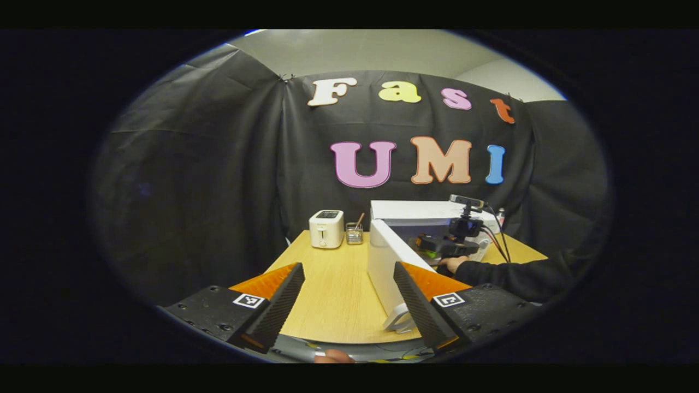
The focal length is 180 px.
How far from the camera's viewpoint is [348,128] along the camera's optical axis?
2.514 ft

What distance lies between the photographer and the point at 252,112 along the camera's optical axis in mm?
597

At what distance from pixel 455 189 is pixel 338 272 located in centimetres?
73.9

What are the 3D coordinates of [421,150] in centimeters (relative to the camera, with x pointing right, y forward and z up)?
(34.9, 76.6, 28.4)

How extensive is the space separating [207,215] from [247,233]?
23.6 cm

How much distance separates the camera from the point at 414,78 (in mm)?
655

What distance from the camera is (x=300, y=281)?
4.99 inches

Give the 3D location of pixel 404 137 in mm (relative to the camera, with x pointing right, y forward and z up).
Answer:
(266, 765, 355)

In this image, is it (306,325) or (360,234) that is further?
(360,234)

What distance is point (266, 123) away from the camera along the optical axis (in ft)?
2.307

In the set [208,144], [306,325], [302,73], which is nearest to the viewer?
[306,325]

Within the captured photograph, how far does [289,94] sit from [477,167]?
3.609 ft

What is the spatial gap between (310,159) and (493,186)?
3.463ft

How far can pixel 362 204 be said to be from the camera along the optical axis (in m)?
0.870

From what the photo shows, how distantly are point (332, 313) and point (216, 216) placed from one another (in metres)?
0.554

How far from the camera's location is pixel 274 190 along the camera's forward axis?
0.849 metres

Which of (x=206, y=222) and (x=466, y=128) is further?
(x=466, y=128)

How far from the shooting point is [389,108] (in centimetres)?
72.3

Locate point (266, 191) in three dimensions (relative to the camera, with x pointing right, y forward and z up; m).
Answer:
(-0.411, 0.789, 0.055)

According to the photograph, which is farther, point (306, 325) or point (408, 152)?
point (408, 152)

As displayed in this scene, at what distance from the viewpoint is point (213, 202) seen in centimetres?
50.5

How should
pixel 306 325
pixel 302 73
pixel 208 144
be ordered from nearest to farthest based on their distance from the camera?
pixel 306 325
pixel 208 144
pixel 302 73

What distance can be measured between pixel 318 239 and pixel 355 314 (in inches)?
15.22
